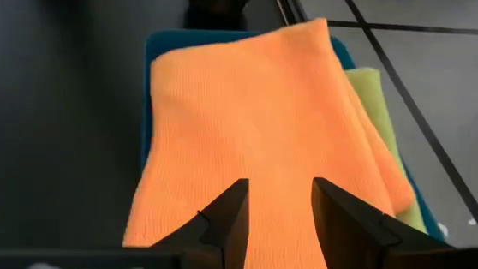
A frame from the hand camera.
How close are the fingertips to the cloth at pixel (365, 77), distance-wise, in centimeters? 15.7cm
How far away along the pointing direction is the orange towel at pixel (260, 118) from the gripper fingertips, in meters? 0.088m
